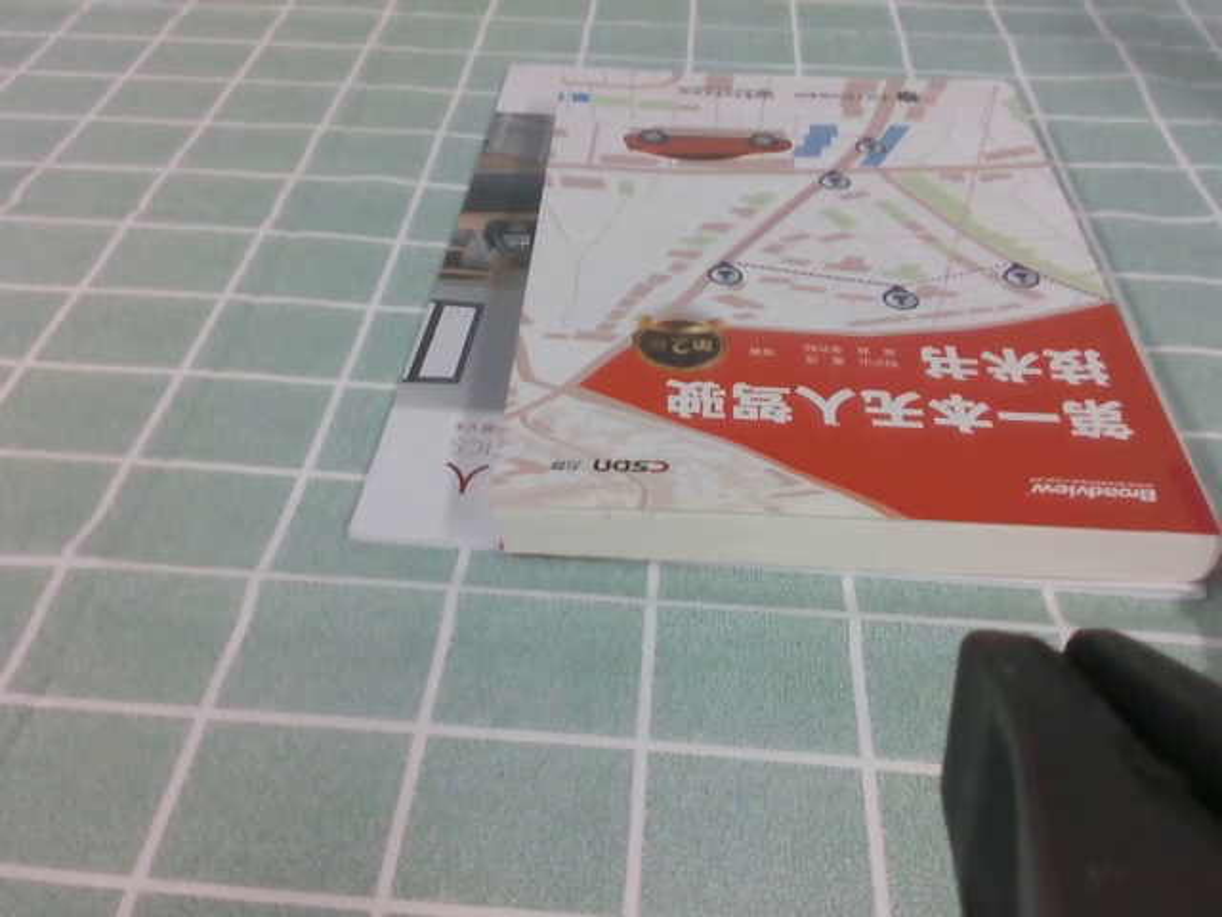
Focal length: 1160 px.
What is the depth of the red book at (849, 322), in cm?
34.6
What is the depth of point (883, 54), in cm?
53.2
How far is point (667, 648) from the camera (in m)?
0.285
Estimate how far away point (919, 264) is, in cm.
37.7
